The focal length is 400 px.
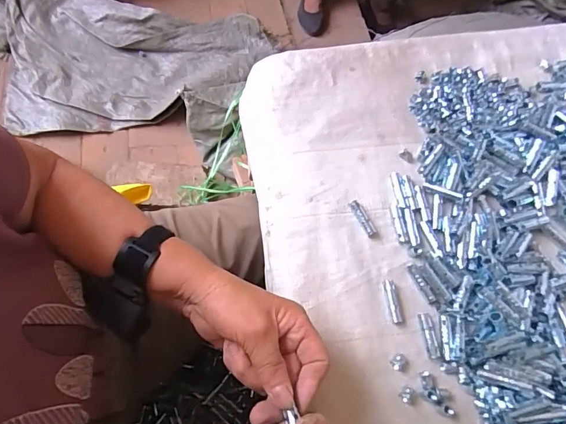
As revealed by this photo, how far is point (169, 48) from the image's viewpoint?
1027mm

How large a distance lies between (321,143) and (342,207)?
0.08 m

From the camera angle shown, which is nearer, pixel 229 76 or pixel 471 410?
pixel 471 410

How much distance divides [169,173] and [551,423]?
2.404 feet

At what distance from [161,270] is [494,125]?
1.409 feet

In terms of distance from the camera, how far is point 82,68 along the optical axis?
3.116 feet

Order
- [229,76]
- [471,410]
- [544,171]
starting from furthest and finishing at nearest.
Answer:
1. [229,76]
2. [544,171]
3. [471,410]

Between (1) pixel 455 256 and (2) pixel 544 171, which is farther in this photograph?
(2) pixel 544 171

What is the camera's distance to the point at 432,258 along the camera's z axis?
46.0cm

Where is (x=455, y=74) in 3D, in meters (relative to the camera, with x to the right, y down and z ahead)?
(0.218, -0.180, 0.538)

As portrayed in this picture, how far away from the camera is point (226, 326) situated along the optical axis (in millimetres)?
347

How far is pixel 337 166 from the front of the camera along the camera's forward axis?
49.0 centimetres

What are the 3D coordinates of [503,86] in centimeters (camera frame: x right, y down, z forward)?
(27.5, -16.4, 54.2)

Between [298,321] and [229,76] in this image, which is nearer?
[298,321]

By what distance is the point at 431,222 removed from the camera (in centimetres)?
47.7

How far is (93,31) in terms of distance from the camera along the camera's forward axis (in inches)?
38.69

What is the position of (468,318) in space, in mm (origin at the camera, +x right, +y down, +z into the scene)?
(181, 102, 449)

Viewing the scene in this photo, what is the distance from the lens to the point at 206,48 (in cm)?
104.3

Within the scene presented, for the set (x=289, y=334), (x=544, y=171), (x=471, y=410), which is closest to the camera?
(x=289, y=334)

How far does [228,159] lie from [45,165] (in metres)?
0.59

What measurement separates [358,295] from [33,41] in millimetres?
995

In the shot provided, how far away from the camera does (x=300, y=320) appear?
363 millimetres

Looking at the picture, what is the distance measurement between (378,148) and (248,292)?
255 mm
